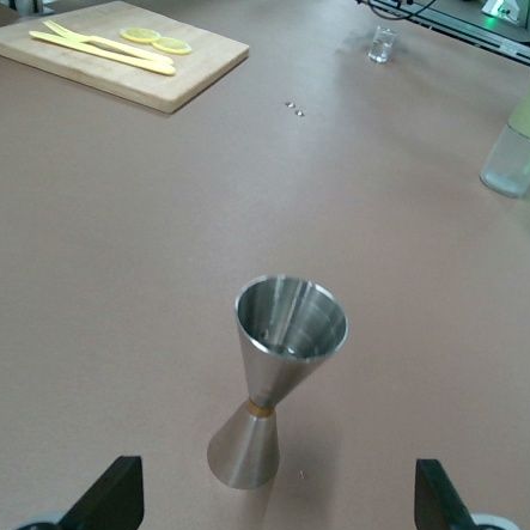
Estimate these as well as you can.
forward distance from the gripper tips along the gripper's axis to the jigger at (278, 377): 25 millimeters
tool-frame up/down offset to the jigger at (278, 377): up 26 millimeters
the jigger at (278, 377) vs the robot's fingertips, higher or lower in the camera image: higher
